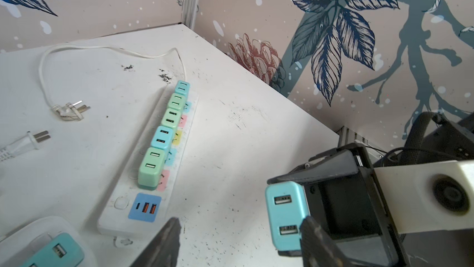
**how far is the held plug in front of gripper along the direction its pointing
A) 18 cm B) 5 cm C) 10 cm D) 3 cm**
D

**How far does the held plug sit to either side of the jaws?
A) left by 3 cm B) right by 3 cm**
B

